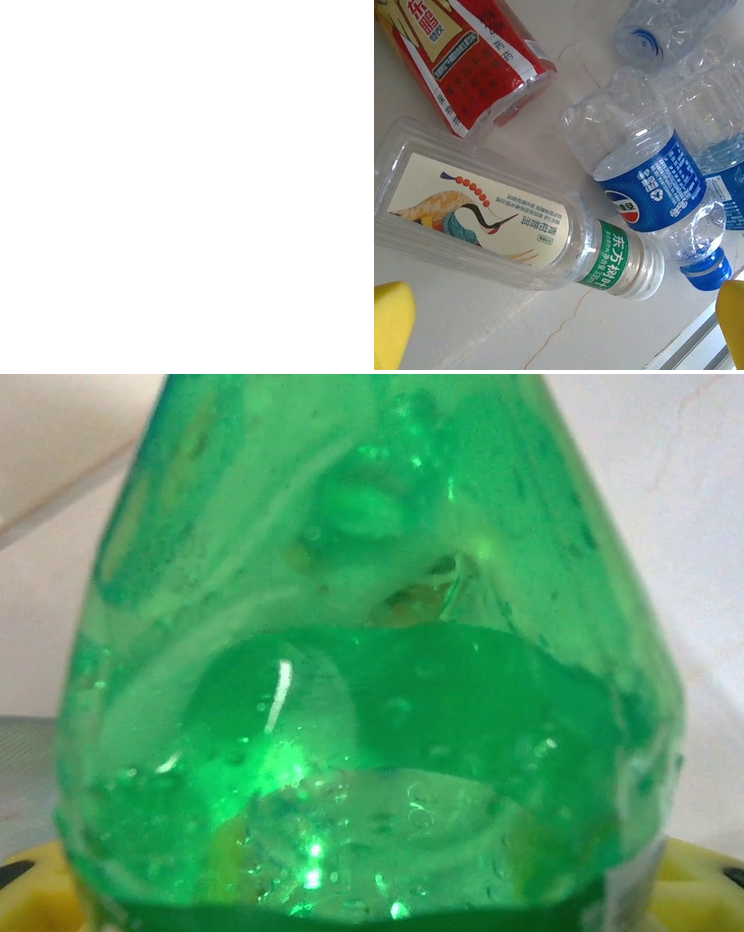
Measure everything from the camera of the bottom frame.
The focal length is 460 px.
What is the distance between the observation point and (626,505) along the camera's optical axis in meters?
0.322

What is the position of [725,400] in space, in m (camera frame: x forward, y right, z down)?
(0.310, 0.243, -0.172)

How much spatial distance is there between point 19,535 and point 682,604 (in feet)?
2.181

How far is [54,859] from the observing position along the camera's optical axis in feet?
0.210

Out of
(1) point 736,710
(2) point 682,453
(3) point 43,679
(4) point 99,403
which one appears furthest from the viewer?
(3) point 43,679

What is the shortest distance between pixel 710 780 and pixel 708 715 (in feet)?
0.136

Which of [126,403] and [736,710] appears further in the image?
[126,403]

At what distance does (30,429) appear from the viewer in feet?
1.474

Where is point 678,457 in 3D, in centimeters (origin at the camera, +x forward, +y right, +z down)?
(31.5, 21.5, -13.7)

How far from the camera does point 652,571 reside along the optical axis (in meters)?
0.312

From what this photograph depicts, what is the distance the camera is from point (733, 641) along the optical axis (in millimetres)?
293

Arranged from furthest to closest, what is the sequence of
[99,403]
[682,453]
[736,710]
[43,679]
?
[43,679]
[99,403]
[682,453]
[736,710]

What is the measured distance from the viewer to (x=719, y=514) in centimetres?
30.3

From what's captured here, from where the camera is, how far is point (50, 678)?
1.578ft

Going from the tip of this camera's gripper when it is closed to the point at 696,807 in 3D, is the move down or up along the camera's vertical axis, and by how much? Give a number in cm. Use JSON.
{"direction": "down", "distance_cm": 6.6}

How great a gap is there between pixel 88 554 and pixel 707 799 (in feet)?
1.920

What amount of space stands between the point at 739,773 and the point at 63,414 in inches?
25.13

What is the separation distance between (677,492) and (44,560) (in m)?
0.606

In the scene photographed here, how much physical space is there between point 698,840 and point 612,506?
23.1cm

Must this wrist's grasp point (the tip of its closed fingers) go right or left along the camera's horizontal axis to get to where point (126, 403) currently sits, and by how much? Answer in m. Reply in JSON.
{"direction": "left", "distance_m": 0.247}

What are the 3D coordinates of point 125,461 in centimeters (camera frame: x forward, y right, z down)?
(48.7, -26.2, -20.6)

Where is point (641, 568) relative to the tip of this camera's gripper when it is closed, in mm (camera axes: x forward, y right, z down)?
(221, 188, -92)

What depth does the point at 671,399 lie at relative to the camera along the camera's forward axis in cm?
32.1

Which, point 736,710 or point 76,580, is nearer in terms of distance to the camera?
point 736,710

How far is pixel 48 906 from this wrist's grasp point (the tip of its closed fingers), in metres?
0.056

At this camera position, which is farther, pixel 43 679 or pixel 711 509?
pixel 43 679

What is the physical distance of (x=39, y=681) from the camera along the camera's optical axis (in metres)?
0.485
